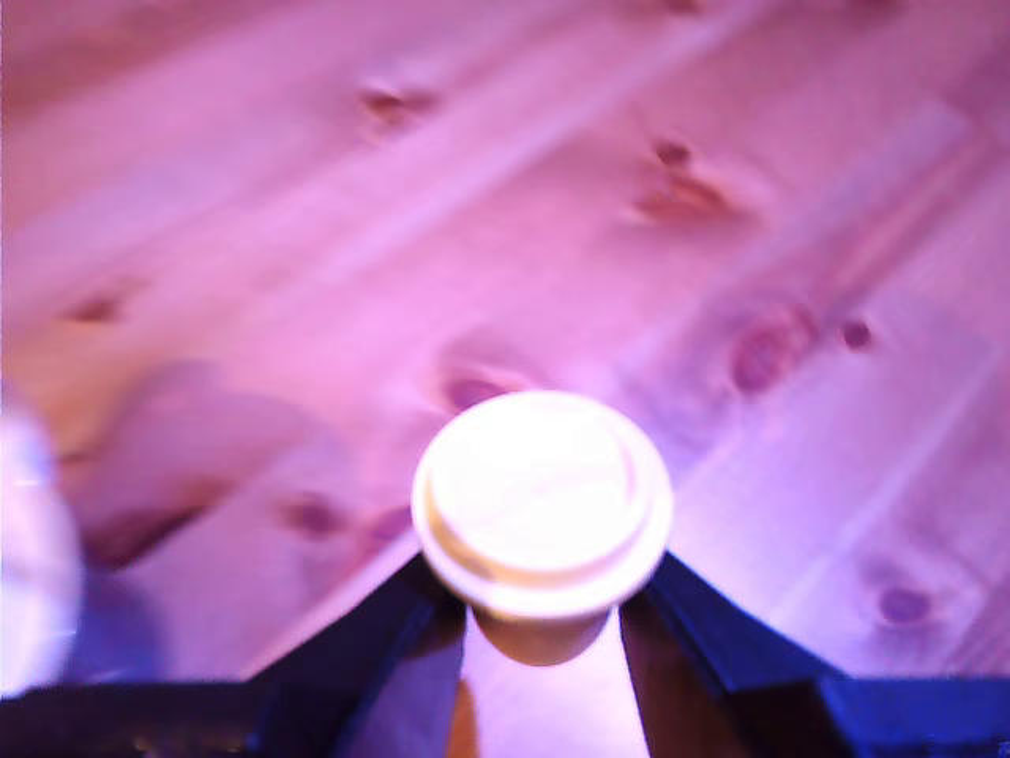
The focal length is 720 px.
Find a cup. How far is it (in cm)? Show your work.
Position in the image: (542, 498)
Endpoints: (450, 589), (643, 433)
Size in pixels = √((643 - 450)² + (589 - 433)²) = 248 px
Physical size ≈ 3.2 cm
Depth = focal length · physical size / size in pixels = 720 · 3.2 / 248 = 9.3 cm
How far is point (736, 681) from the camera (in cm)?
7.7
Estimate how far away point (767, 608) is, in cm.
22.2
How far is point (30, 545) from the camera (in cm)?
14.1
